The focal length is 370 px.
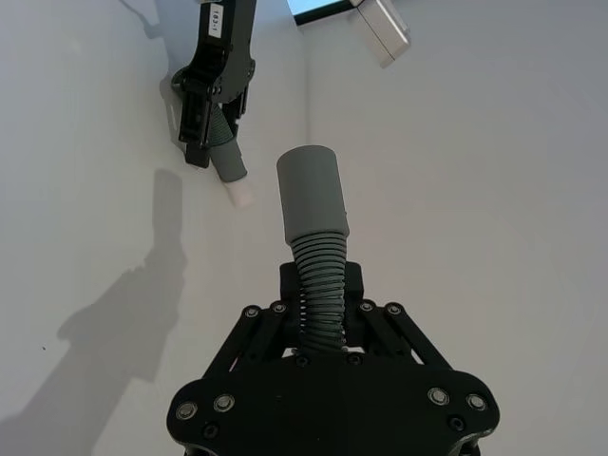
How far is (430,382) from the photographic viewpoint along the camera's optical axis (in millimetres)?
113

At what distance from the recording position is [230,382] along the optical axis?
0.114m

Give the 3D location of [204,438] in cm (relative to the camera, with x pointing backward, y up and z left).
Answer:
(-9.8, -5.6, 2.7)

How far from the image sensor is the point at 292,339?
0.505 ft

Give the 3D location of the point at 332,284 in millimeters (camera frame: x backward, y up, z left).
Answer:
(-158, -24, -11)

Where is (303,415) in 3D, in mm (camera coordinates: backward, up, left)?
(-103, -52, 1)

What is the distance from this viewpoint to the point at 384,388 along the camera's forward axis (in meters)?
0.111

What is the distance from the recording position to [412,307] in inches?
21.52

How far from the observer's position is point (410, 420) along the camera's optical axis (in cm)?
10.2

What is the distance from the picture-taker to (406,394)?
0.358 ft

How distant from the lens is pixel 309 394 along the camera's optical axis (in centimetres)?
11.0

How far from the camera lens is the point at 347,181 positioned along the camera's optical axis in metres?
0.694
